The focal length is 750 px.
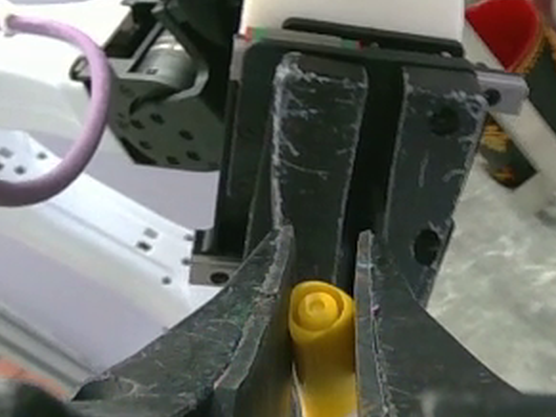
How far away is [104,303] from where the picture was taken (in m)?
0.843

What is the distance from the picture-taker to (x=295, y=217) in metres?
0.188

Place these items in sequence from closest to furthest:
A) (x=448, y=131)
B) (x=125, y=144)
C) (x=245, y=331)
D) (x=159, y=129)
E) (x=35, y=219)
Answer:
(x=245, y=331) < (x=448, y=131) < (x=159, y=129) < (x=125, y=144) < (x=35, y=219)

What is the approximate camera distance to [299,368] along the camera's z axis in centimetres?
13.8

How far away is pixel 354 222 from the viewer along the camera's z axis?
0.193 m

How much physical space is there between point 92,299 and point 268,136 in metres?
0.682

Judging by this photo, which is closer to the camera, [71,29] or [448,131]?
[448,131]

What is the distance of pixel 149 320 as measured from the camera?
866 millimetres

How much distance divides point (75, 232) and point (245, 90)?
12.90 inches

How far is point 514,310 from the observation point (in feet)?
1.751

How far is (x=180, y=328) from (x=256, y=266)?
2.8cm

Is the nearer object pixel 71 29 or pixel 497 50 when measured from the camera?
pixel 71 29

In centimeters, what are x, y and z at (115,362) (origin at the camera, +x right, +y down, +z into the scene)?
(-18.0, 17.1, 87.6)

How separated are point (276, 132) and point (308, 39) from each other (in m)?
0.026

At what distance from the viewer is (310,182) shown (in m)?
0.185

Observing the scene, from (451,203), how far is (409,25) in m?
0.047

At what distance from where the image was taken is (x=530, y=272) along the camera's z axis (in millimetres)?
545

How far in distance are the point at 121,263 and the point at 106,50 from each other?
19.7 centimetres

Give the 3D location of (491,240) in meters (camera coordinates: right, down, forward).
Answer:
(0.173, 0.025, 0.598)

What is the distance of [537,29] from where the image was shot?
0.492 m

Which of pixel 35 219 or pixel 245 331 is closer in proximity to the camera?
pixel 245 331

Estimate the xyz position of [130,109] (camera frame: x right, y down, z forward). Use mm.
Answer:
(-61, -41, 318)

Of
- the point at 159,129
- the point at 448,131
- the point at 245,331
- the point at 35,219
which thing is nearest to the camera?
the point at 245,331
